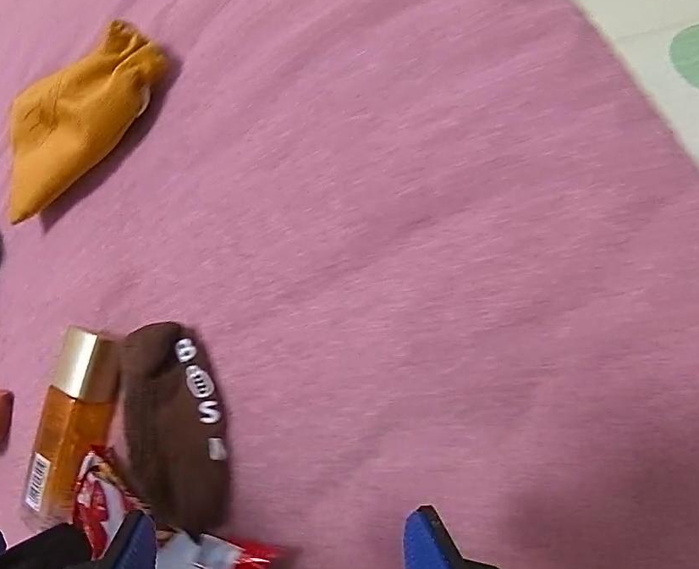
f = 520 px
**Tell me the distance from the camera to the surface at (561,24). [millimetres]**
238 mm

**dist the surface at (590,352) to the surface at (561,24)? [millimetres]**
173 mm

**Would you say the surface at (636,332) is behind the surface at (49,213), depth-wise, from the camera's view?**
Nope

